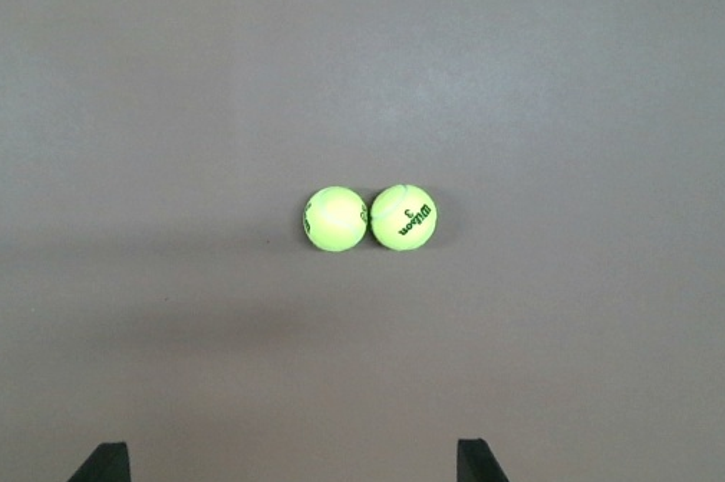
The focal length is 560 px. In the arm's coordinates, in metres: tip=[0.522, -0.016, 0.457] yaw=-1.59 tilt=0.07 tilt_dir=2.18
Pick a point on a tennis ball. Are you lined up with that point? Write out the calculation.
Tennis ball: pixel (335, 218)
Going straight down, the gripper lands at: (339, 244)
Offset right in the picture ≈ -0.004 m
Offset up in the picture ≈ 0.027 m
Picture right, in the arm's axes = (cos(yaw), sin(yaw)) = (cos(-1.59), sin(-1.59)) = (-0.019, -1.000)
Picture up, in the arm's axes = (-sin(yaw), cos(yaw)) = (1.000, -0.019)
Move = offset right × picture right + offset up × picture up = -0.004 × (-0.019, -1.000) + 0.027 × (1.000, -0.019) = (0.027, 0.003) m
New position = tip + move = (0.522, -0.016) + (0.027, 0.003) = (0.549, -0.013) m
Length of the move = √(0.027² + 0.003²) = 0.027 m
Lined up (within 0.02 m)? 0.027 ≥ 0.02, so no
